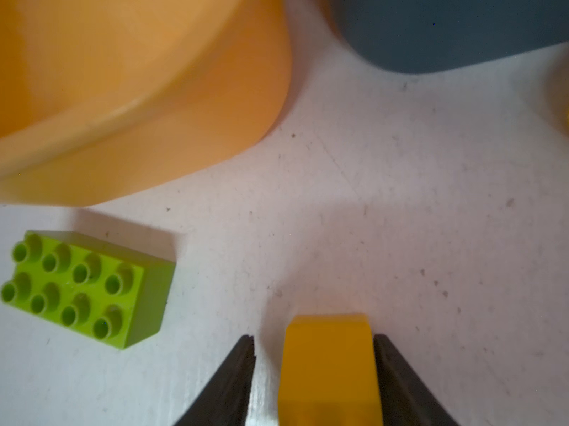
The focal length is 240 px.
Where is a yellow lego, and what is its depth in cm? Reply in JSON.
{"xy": [329, 392], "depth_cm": 7.2}
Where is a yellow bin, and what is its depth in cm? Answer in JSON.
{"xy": [85, 138], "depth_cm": 5.3}
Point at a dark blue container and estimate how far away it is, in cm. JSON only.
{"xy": [412, 36], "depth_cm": 7.8}
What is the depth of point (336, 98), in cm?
11.0
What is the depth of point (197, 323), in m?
0.111
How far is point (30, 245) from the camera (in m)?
0.103
